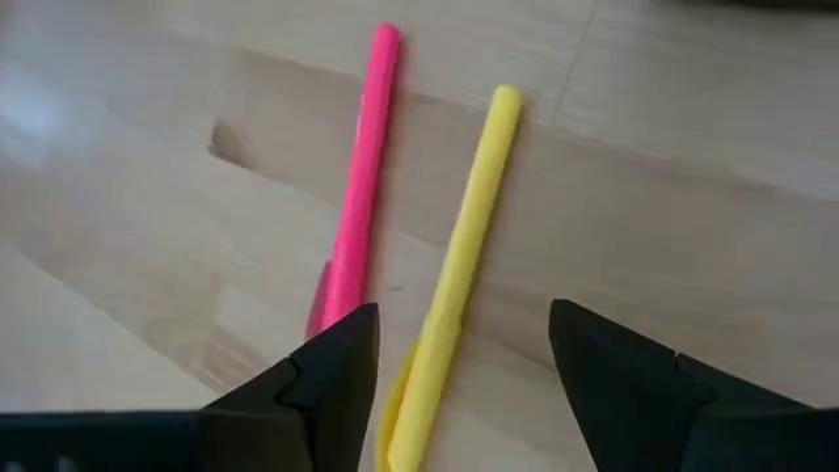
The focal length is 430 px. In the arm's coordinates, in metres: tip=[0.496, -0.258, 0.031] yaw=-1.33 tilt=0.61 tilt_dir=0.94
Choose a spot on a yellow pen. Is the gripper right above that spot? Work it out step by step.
Yellow pen: at (407, 424)
Going straight down, the gripper lands at: (491, 308)
Gap right in the picture ~ -0.027 m
Gap up in the picture ~ -0.038 m
Picture right, in the arm's axes = (cos(yaw), sin(yaw)) = (cos(-1.33), sin(-1.33)) = (0.238, -0.971)
Picture up, in the arm's axes = (-sin(yaw), cos(yaw)) = (0.971, 0.238)
Move = gap right * picture right + gap up * picture up = -0.027 * (0.238, -0.971) + (-0.038) * (0.971, 0.238) = (-0.043, 0.017) m
Goal = tip + move = (0.496, -0.258) + (-0.043, 0.017) = (0.453, -0.241) m
Length of the move = sqrt((-0.043)**2 + 0.017**2) = 0.046 m
Lined up (within 0.02 m)? 0.046 >= 0.02, so no
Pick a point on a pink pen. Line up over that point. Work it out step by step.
Pink pen: at (345, 279)
Going straight down, the gripper lands at: (491, 308)
Gap right in the picture ~ -0.050 m
Gap up in the picture ~ 0.009 m
Picture right, in the arm's axes = (cos(yaw), sin(yaw)) = (cos(-1.33), sin(-1.33)) = (0.238, -0.971)
Picture up, in the arm's axes = (-sin(yaw), cos(yaw)) = (0.971, 0.238)
Move = gap right * picture right + gap up * picture up = -0.050 * (0.238, -0.971) + 0.009 * (0.971, 0.238) = (-0.003, 0.051) m
Goal = tip + move = (0.496, -0.258) + (-0.003, 0.051) = (0.493, -0.207) m
Length of the move = sqrt((-0.003)**2 + 0.051**2) = 0.051 m
Lined up to begin with (within 0.02 m)? 0.051 >= 0.02, so no
